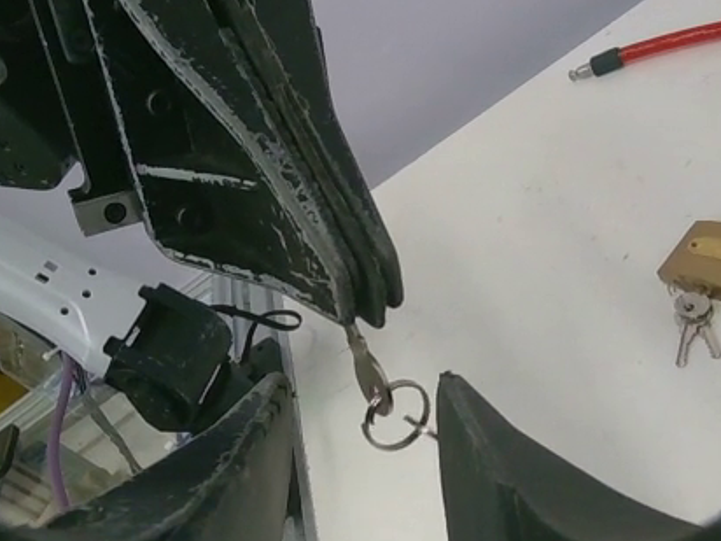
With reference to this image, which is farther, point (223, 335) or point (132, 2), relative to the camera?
point (223, 335)

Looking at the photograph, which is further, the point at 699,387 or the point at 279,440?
the point at 699,387

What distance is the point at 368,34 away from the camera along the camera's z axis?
718 millimetres

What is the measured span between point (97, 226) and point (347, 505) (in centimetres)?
31.9

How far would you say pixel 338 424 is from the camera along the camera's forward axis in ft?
1.670

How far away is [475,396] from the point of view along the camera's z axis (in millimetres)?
126

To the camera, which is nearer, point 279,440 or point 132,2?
point 279,440

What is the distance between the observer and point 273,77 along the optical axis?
14.8 cm

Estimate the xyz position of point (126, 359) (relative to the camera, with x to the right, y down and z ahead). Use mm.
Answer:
(-157, 60, 457)

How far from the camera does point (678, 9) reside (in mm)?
618

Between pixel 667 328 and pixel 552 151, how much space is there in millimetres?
231

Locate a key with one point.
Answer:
[359,351]

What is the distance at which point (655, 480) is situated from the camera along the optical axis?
34.2 centimetres

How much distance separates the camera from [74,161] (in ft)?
0.930

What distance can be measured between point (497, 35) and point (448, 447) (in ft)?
2.278

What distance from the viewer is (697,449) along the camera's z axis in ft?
1.117

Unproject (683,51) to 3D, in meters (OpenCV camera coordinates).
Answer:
(0.270, -0.183, 0.572)

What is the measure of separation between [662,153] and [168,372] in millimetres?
390
